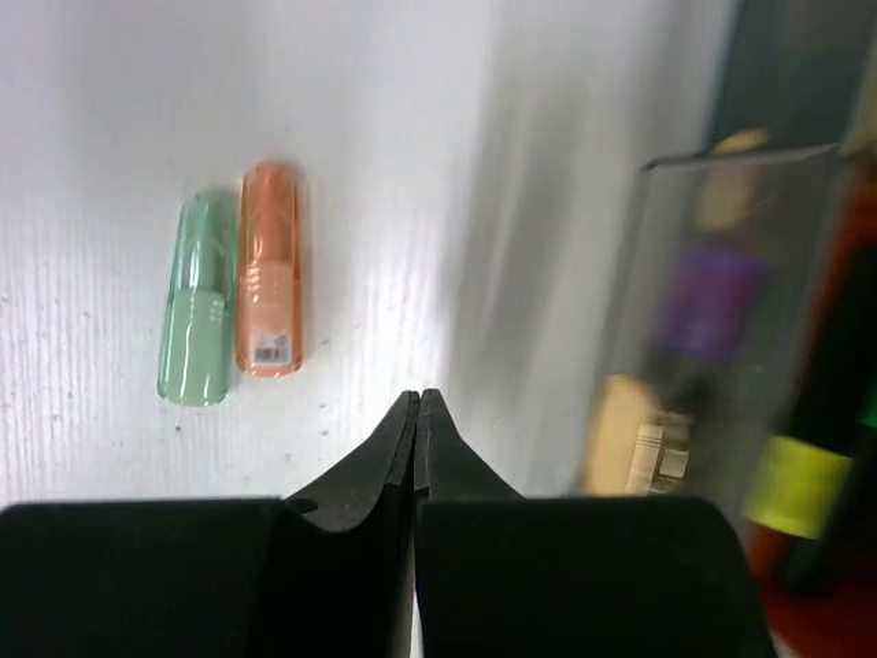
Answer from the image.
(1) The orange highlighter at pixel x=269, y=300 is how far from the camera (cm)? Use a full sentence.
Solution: In this image, the depth of the orange highlighter at pixel x=269, y=300 is roughly 21.8 cm.
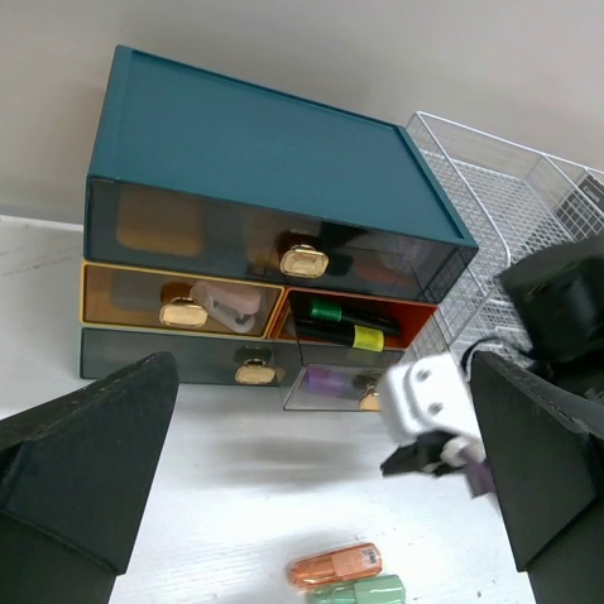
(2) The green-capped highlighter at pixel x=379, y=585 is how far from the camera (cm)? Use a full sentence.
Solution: In this image, the depth of the green-capped highlighter at pixel x=379, y=585 is roughly 43.0 cm.
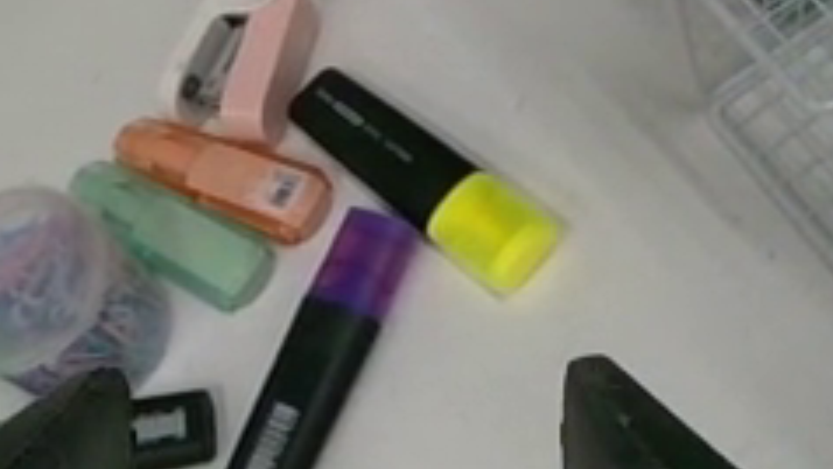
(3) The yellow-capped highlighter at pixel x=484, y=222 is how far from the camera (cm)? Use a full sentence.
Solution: In this image, the depth of the yellow-capped highlighter at pixel x=484, y=222 is roughly 42.0 cm.
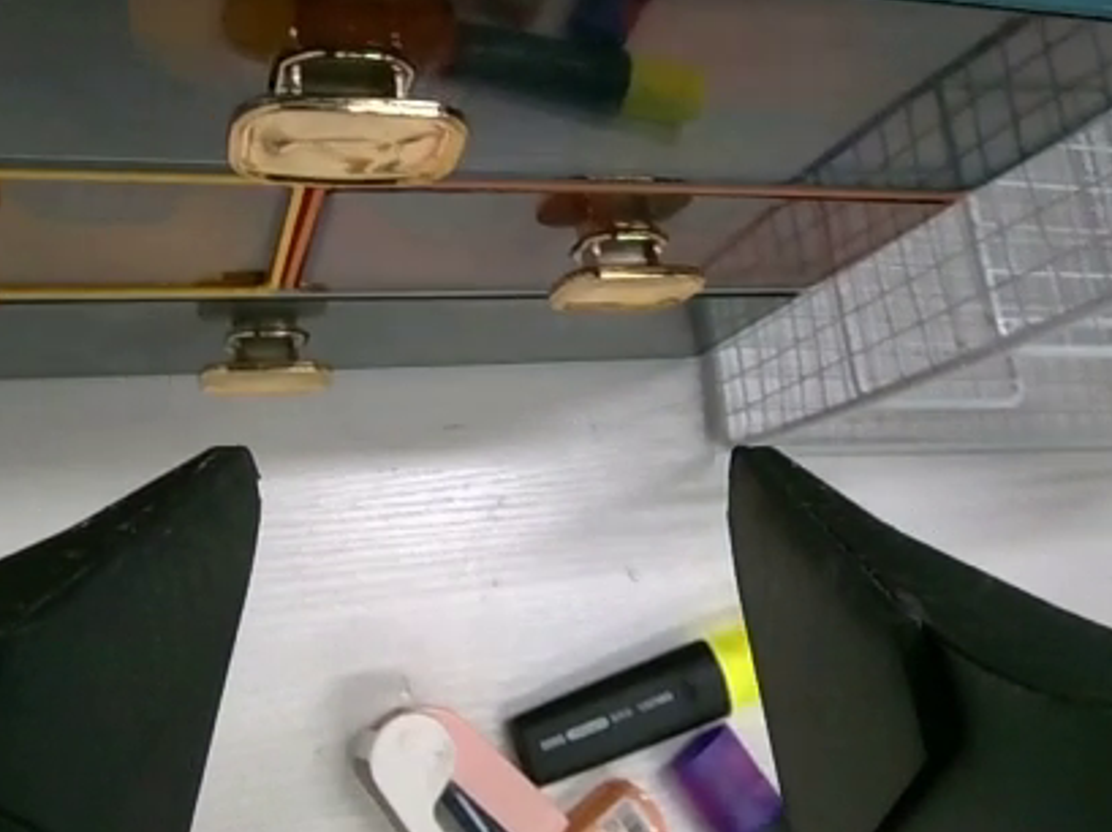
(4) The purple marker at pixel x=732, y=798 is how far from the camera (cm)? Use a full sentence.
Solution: In this image, the depth of the purple marker at pixel x=732, y=798 is roughly 35.1 cm.
